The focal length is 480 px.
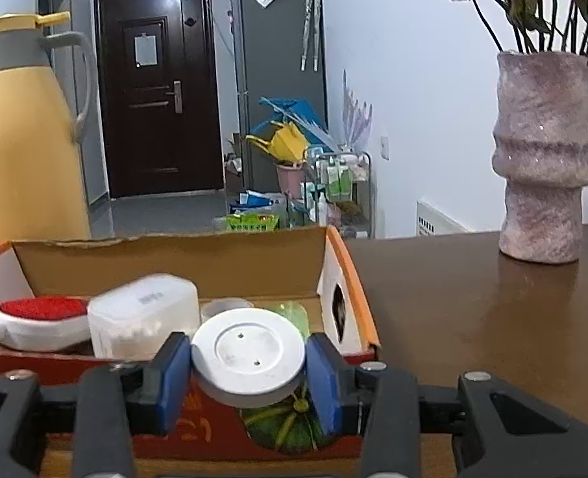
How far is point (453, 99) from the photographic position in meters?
1.230

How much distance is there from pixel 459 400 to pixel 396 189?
1.730m

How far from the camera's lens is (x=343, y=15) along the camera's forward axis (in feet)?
7.572

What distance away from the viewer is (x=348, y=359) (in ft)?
0.754

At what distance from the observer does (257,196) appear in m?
2.953

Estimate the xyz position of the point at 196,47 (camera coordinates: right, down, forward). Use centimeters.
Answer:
(-90.9, -184.7, 433.3)

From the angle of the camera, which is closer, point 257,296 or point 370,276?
point 257,296

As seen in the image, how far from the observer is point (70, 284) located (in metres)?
0.450

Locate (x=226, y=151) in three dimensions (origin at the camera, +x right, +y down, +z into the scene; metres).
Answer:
(-0.640, -0.830, 4.524)

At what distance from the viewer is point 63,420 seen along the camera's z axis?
0.284ft

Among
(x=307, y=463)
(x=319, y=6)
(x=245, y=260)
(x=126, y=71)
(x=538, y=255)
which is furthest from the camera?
(x=126, y=71)

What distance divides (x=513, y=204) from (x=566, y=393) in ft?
0.990

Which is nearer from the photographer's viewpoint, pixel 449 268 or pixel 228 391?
pixel 228 391

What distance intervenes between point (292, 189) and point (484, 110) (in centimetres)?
169.1

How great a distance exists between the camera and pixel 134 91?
4379 millimetres

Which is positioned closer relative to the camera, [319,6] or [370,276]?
[370,276]

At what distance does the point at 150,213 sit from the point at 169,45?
1660 millimetres

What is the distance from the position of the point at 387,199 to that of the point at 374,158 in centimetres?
23.8

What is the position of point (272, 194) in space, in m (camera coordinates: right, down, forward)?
(-0.129, -0.272, 2.966)

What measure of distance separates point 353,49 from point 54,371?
2.227 meters

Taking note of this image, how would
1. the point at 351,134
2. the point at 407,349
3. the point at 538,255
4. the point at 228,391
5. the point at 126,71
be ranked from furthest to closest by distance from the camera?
the point at 126,71
the point at 351,134
the point at 538,255
the point at 407,349
the point at 228,391

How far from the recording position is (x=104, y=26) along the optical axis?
418.5 centimetres

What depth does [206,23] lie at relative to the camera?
168.82 inches
